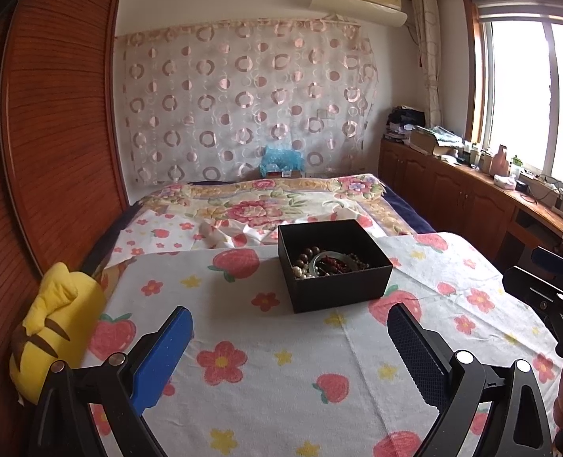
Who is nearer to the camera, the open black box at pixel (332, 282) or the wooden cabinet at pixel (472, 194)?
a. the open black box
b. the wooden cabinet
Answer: a.
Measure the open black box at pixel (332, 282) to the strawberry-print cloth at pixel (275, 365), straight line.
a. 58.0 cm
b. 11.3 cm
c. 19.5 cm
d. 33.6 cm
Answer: b.
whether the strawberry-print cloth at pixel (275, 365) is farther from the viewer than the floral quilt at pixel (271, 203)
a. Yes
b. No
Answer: b.
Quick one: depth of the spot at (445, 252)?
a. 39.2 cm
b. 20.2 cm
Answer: a.
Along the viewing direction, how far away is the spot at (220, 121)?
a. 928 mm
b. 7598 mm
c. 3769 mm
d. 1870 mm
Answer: d.
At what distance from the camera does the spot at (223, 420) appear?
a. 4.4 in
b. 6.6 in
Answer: b.
